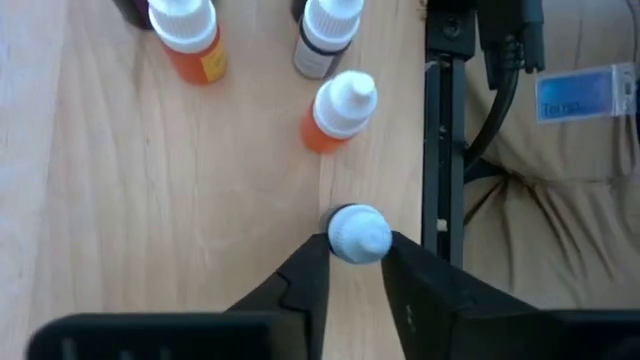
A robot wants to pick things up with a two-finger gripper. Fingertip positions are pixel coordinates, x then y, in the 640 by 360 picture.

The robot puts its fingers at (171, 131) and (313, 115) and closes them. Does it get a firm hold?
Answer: No

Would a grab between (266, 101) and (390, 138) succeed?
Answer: Yes

